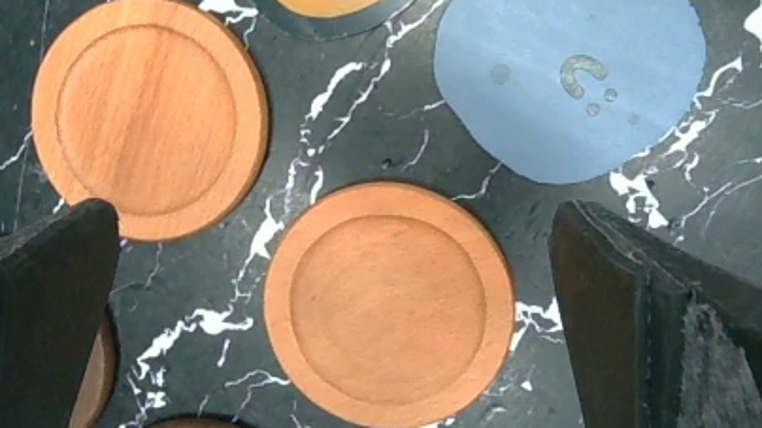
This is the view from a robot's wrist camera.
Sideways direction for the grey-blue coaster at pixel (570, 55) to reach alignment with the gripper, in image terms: left.
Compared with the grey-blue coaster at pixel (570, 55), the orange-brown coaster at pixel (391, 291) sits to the left in the photo.
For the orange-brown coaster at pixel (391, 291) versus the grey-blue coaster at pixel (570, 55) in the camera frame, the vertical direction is down.
